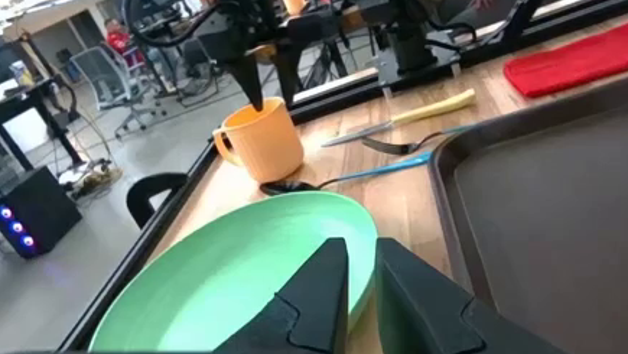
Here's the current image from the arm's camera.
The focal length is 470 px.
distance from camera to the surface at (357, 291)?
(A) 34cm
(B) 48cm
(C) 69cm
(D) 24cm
A

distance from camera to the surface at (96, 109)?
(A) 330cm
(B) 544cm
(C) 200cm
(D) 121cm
B

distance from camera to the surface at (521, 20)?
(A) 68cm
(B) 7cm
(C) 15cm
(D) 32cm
A

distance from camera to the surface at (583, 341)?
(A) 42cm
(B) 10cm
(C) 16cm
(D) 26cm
D

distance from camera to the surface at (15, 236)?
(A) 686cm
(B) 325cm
B

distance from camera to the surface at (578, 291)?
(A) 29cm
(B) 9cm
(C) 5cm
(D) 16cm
A

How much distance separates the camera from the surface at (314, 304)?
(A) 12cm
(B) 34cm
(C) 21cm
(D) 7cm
D

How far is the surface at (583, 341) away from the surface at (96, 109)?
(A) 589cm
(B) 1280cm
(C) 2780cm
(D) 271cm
A

